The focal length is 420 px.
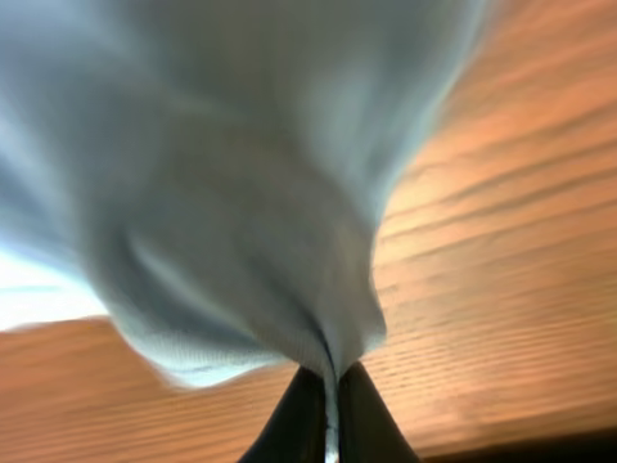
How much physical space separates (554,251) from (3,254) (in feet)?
0.50

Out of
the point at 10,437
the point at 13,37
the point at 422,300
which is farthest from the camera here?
the point at 10,437

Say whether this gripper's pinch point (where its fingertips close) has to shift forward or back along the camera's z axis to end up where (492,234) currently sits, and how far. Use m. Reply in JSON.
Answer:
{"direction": "forward", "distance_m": 0.020}

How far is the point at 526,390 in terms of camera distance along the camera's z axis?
0.16 metres

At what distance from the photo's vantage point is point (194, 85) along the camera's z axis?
0.09 meters

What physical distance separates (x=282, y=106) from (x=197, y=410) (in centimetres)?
13.0

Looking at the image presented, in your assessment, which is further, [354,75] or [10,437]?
[10,437]

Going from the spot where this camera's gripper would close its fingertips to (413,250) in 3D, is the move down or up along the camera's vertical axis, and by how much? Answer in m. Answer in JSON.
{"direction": "up", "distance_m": 0.029}

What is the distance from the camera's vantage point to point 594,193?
0.351 feet

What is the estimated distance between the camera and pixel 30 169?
0.10 m

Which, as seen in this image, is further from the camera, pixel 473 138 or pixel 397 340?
pixel 397 340

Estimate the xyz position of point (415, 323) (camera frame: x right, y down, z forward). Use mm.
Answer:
(36, 30, 137)

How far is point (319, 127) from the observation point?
94mm

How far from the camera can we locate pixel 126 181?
9.9 centimetres

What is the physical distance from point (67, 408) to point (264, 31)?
0.16 metres

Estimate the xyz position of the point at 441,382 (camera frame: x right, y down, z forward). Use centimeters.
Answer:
(5.1, 5.8, 15.7)

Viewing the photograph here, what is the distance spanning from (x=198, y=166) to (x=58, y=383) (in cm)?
11.1

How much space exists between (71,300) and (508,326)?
0.454 feet

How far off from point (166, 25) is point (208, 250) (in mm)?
51

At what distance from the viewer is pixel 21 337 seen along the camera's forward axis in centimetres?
13.9

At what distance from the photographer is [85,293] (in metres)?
0.12

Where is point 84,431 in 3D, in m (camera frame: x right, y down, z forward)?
(-0.091, 0.082, 0.174)

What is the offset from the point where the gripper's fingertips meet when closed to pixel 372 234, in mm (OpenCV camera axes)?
(12, -34, 18)

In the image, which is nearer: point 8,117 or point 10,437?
point 8,117

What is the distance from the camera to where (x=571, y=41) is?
8.4cm

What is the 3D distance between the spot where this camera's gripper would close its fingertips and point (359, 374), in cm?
1.5

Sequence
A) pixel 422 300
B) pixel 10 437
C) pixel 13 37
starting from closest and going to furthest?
1. pixel 13 37
2. pixel 422 300
3. pixel 10 437
